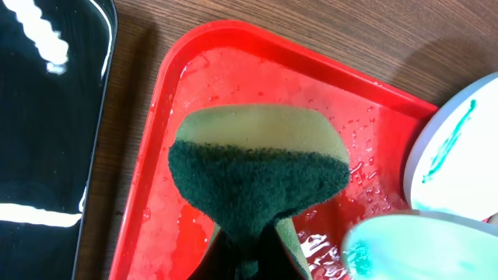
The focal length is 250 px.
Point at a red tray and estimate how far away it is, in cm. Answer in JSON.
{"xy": [232, 64], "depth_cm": 18.0}
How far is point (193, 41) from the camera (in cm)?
16.2
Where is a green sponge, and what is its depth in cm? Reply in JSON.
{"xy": [258, 155], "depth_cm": 6.9}
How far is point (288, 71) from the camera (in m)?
0.19
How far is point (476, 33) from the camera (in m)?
0.24
